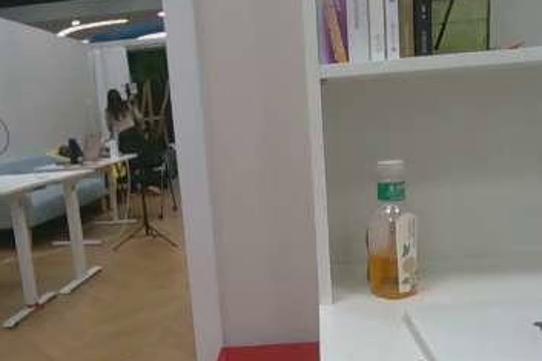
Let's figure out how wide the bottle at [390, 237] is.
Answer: about 0.071 meters
